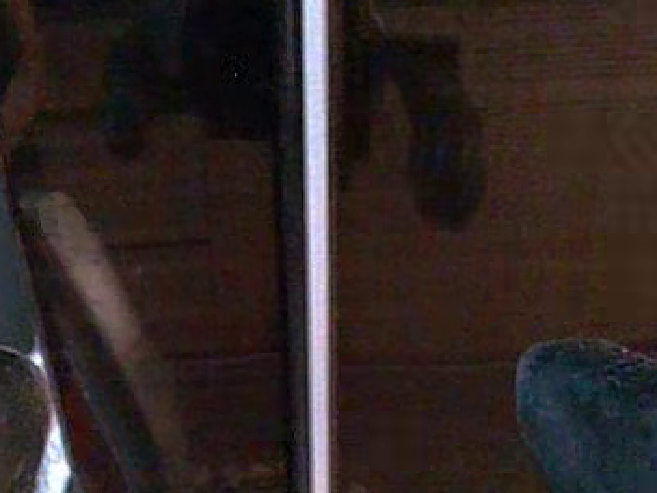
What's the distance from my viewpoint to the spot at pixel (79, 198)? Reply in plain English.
The camera is 6.9 in from the spot at pixel (79, 198).

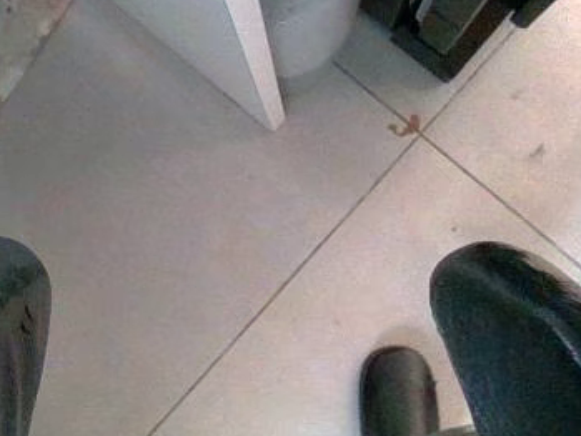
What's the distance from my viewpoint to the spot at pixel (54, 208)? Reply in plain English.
The camera is 26.6 in from the spot at pixel (54, 208).

